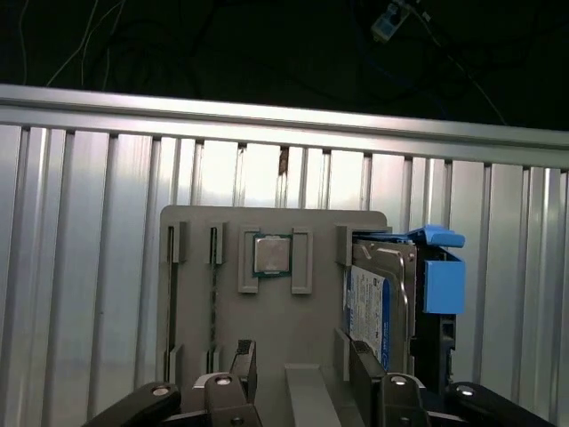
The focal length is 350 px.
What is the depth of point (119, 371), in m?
0.319
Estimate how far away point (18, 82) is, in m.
1.146
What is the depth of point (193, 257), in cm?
31.6
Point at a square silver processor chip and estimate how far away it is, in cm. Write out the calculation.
Location: (271, 248)
Edge pixels: (271, 274), (272, 236)
Size in the image = √((272 - 271)² + (274 - 236)²) = 38 px
Actual size ≈ 3.4 cm
Distance from the camera = focal length · actual size / size in the image = 350 · 3.4 / 38 = 31.3 cm
